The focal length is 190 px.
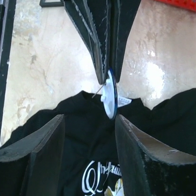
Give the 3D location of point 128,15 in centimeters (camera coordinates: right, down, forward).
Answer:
(2.0, -5.3, 12.1)

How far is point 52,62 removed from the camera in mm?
419

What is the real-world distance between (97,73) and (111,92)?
0.084ft

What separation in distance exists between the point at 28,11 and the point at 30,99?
0.238 meters

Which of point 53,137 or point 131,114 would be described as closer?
point 53,137

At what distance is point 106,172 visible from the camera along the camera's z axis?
325 millimetres

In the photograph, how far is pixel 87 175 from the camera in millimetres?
325

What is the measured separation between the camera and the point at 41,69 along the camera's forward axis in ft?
1.385

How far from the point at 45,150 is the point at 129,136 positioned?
0.043m

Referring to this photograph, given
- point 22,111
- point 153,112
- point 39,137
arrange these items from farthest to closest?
point 22,111
point 153,112
point 39,137

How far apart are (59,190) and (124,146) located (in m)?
0.277

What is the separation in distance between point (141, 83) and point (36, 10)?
327 mm

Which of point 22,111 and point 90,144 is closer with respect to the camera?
point 90,144

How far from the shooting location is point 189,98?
0.303m

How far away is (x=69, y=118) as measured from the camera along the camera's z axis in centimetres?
35.8

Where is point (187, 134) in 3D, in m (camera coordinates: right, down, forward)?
(0.137, 0.056, 0.290)

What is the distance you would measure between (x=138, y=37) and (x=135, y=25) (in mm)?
28

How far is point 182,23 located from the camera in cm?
36.8

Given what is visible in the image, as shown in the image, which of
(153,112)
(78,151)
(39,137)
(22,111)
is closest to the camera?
(39,137)

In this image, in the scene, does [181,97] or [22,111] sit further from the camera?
[22,111]

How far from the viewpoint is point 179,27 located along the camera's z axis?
0.367 m

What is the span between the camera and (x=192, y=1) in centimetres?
34.1

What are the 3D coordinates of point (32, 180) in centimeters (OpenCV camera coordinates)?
(-2.5, 3.1, 6.8)
